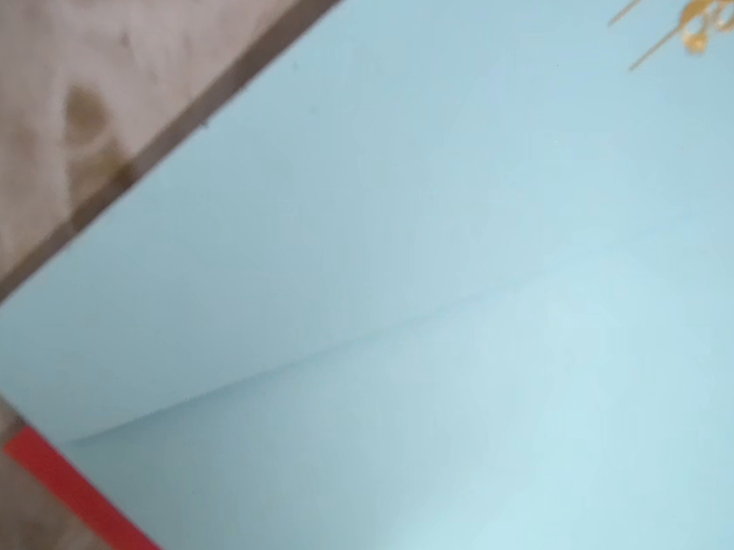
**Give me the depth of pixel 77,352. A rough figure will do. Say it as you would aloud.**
Seven centimetres.

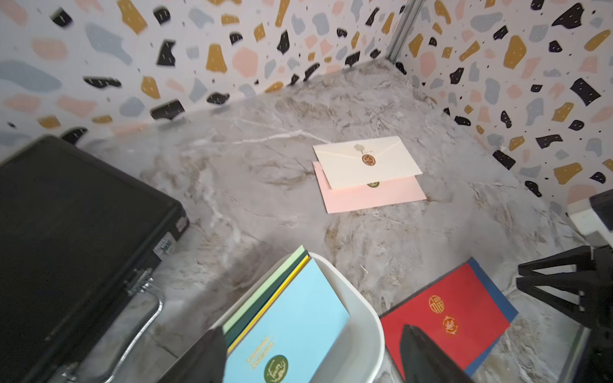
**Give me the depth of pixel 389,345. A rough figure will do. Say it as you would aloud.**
Thirty-two centimetres.

